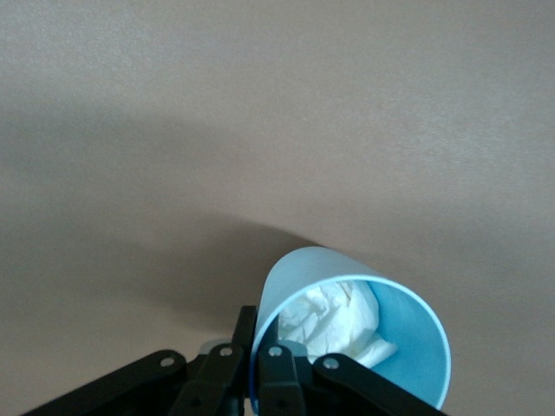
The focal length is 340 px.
**I want the one farther from the camera, the spot at 37,308 or the spot at 261,303. Reply in plain English.**
It would be the spot at 37,308.

**What's the distance from my viewpoint to the spot at 357,314? Reply in plain English.**
Around 18.2 centimetres.

**How far away does the spot at 248,404 sit from the point where this was shot? Reply in plain English.**
I'd estimate 19.8 centimetres.

**Please compute the straight-line distance between the spot at 174,139 and the spot at 357,314. Reply in plain English.**
Roughly 13.7 centimetres in a straight line.

**Give me the depth of the spot at 483,27. Reply in plain English.**
Depth: 17.3 centimetres.

**Tell me the distance between the spot at 37,308 and the spot at 78,347. Reply in plain English.**
Estimated: 3.5 centimetres.

**How far is the spot at 483,27 to the spot at 248,404? Reply in plain English.**
Approximately 24.6 centimetres.

